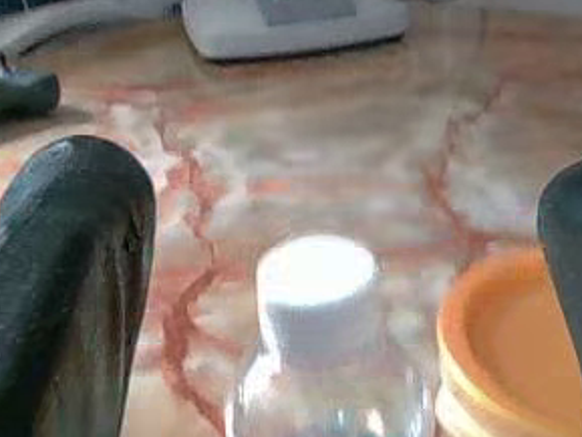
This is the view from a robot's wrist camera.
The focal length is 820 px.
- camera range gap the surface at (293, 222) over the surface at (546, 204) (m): 0.403
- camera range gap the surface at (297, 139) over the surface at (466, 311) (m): 0.322
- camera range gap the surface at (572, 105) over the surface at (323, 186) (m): 0.103
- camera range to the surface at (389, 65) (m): 0.799
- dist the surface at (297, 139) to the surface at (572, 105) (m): 0.229
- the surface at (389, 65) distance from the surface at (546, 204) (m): 0.711
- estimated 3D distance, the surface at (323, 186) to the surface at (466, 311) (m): 0.253
